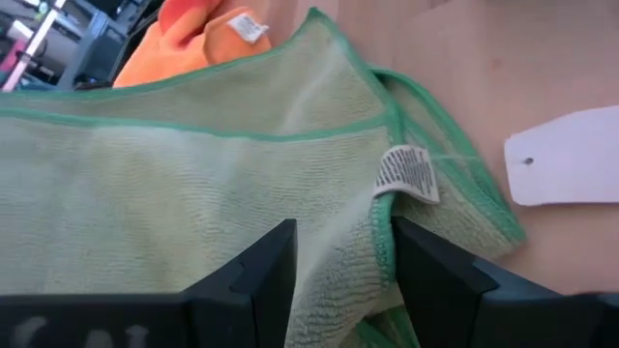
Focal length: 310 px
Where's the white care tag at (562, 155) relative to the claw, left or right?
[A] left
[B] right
[B]
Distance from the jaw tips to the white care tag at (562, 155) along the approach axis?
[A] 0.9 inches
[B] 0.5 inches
[B]
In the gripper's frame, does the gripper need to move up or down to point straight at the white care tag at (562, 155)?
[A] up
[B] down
[A]
